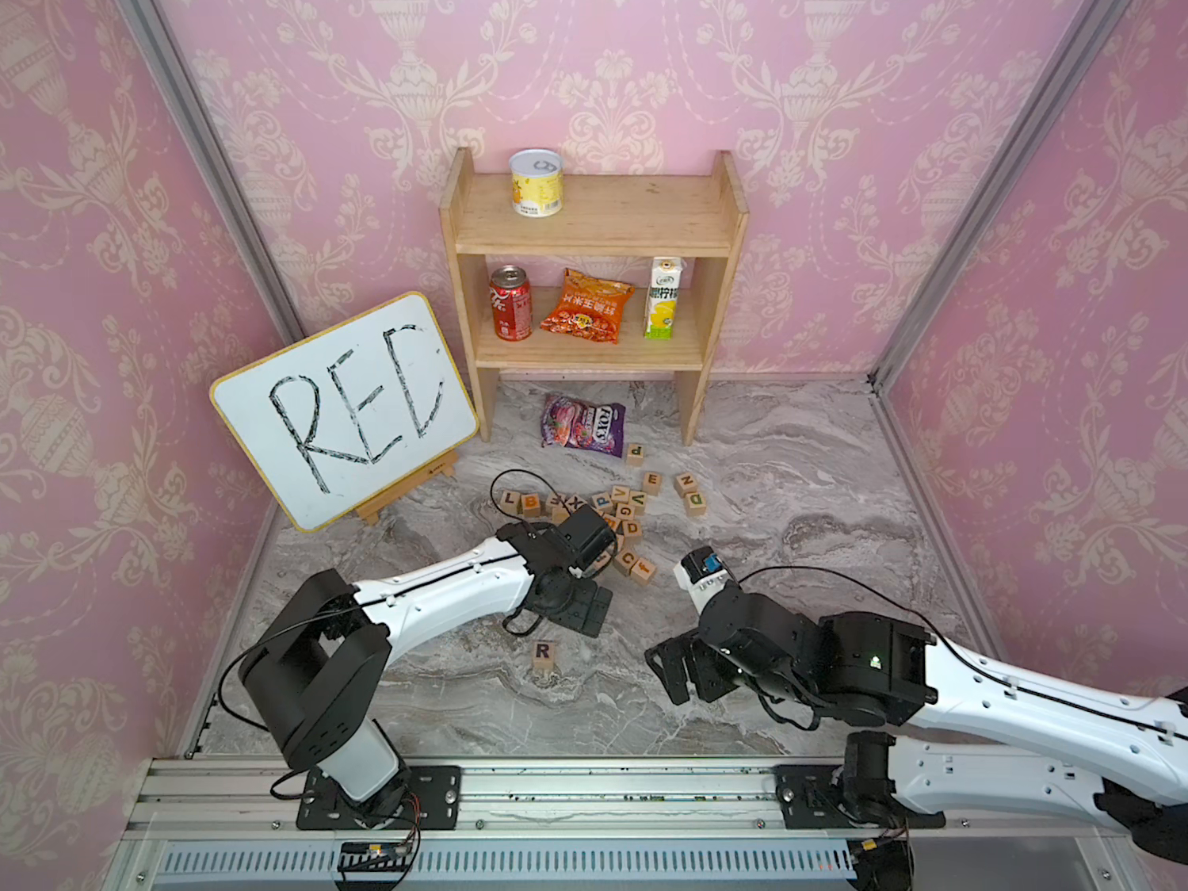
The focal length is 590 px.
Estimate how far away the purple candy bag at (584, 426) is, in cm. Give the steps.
Edges: (542, 420), (626, 431)
Physical size ≈ 16.4 cm
Size in pixels = √((626 - 542)² + (431 - 420)²) = 85 px
Distance from the camera = focal length × physical size / size in pixels = 590 × 16.4 / 85 = 113.8 cm
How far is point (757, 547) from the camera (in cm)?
98.1
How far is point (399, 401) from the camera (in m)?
0.973
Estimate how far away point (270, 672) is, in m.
0.464
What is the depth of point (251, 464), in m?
0.867
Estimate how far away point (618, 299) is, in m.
1.012
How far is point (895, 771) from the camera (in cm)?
63.6
